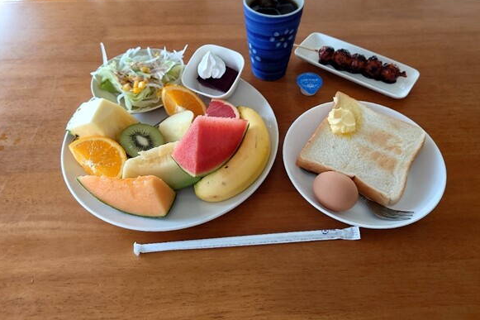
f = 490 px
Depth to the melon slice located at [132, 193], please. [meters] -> That's 0.571 meters.
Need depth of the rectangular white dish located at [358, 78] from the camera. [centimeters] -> 76.1 centimeters from the camera.
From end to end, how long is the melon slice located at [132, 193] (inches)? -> It measures roughly 4.5 inches.
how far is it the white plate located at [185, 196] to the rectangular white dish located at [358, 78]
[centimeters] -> Roughly 33.3 centimeters in a straight line.
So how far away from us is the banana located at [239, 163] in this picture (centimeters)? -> Estimated at 59.6 centimeters.
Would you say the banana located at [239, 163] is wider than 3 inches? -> No
